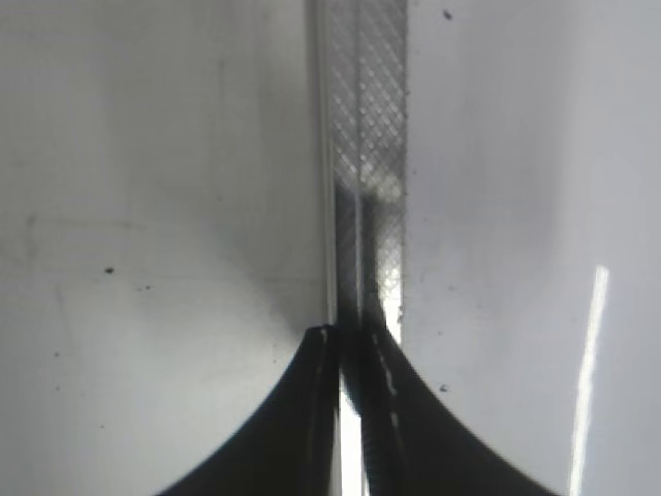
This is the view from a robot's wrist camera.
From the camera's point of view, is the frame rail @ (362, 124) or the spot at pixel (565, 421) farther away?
The spot at pixel (565, 421)
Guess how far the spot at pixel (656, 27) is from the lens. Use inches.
4.5 in
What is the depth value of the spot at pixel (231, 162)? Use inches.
4.4 in
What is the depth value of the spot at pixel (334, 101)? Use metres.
0.108 m
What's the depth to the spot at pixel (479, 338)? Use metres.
0.133 m
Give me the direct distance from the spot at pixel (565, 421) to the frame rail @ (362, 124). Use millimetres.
104 mm
